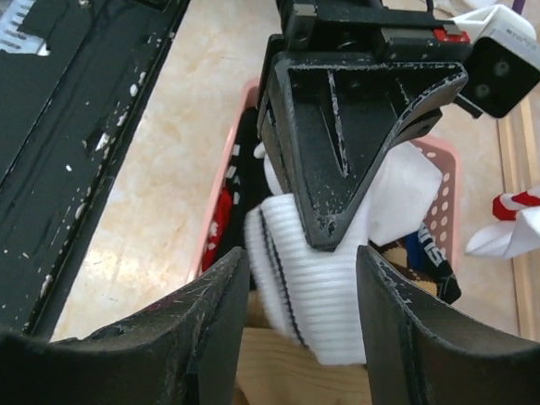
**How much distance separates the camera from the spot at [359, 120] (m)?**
Close to 0.182m.

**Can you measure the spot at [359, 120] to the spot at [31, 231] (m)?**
~0.286m

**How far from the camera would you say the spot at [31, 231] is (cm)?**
Roughly 34.0cm.

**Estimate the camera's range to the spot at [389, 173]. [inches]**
I'd say 12.1in.

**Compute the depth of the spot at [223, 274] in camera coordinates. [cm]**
About 11.4cm from the camera.

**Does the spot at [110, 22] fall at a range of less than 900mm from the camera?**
yes

